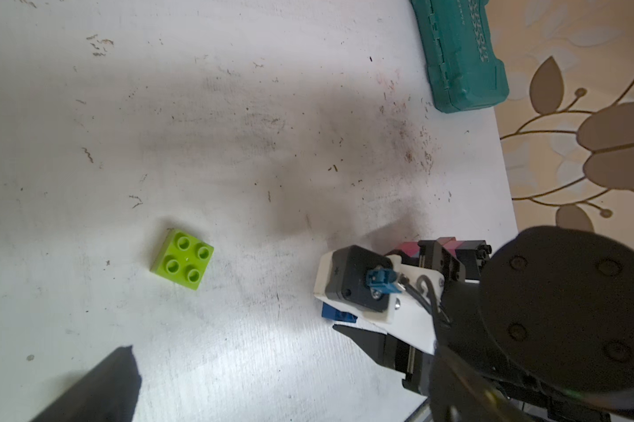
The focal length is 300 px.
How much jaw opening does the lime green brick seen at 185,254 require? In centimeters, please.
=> 3.3 cm
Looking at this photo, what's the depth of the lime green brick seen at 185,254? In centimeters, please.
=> 20.9 cm
